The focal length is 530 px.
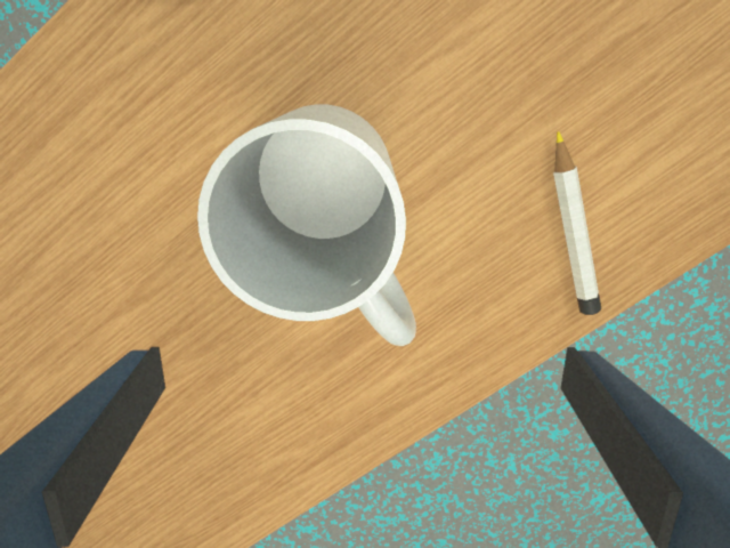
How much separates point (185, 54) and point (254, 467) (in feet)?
0.735

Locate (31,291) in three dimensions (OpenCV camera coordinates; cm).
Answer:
(-17.1, 0.9, 27.4)

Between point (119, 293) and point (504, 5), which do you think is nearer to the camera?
point (504, 5)

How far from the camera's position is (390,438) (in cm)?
30.5

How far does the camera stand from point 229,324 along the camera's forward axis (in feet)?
0.920

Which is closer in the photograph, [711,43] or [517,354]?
[711,43]

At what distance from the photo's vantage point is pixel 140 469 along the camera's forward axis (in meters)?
0.313

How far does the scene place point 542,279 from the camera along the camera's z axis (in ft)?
0.892

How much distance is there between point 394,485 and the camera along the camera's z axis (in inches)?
12.51

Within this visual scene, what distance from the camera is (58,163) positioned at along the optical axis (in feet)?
0.825

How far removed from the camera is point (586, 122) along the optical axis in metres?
0.245

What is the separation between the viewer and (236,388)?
294 millimetres

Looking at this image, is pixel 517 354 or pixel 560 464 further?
pixel 560 464

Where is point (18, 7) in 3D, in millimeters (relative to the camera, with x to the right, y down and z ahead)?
(-149, -114, 229)

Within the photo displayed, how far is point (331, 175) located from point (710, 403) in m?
0.245

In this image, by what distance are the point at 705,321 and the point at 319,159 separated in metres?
0.217

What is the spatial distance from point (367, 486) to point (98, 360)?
16.9 cm
